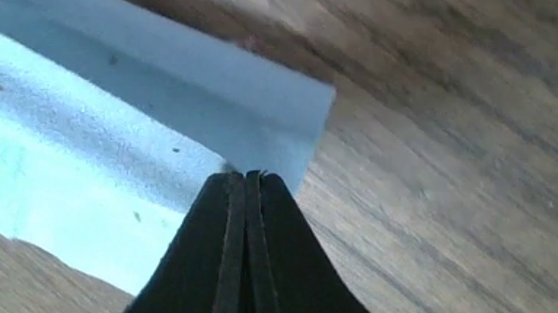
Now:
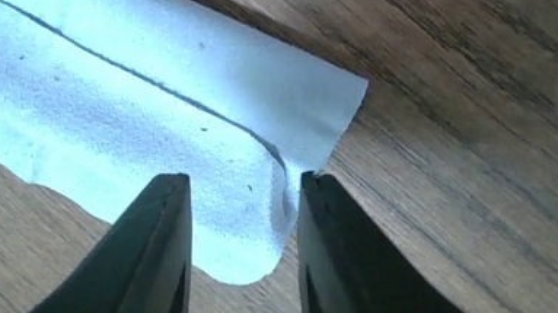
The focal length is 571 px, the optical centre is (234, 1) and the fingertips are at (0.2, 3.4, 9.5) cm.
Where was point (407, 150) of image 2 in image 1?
[362, 200]
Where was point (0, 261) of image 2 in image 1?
out of view
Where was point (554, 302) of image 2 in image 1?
out of view
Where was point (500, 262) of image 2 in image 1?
[453, 298]
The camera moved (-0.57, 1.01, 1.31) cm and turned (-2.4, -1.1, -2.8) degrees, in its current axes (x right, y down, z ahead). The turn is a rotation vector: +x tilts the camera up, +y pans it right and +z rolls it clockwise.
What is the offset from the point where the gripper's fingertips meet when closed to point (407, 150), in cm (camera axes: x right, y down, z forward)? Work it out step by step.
Same point in image 1: (362, 200)
Lens distortion: small
With the camera's turn undone = (362, 200) rotated by (2.4, 1.1, 2.8) degrees = (362, 181)
Parallax in x = 362 - 407 = -45 px
Pixels from centre = 362 - 234 = 128 px
Depth = (focal length * move right - pixels from centre * move ahead) / parallax = (571 * (-0.57) - 128 * 1.31) / (-45) = (-325.47 - 167.68) / (-45) = -493.15 / (-45) = 11.0 cm
Right of the camera = (x - centre x) * depth / focal length = (407 - 234) * 11.0 / 571 = 3.3 cm
Down from the camera = (y - centre y) * depth / focal length = (150 - 1) * 11.0 / 571 = 2.9 cm
From the fingertips = (right, down, depth) - fingertips = (3.3, 2.9, 11.0) - (0.2, 3.4, 9.5) = (3.1, -0.5, 1.5) cm
Would closing now pinch that exact spot? no
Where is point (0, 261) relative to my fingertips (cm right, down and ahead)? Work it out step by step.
Same point in image 1: out of view, so can't triangulate
Estimated depth: about 14.9 cm
Right of the camera = (x - centre x) * depth / focal length = (0 - 234) * 14.9 / 571 = -6.1 cm
Down from the camera = (y - centre y) * depth / focal length = (261 - 1) * 14.9 / 571 = 6.8 cm
From the fingertips = (right, down, depth) - fingertips = (-6.1, 6.8, 14.9) - (0.2, 3.4, 9.5) = (-6.3, 3.4, 5.4) cm
Would closing now pinch that exact spot? no
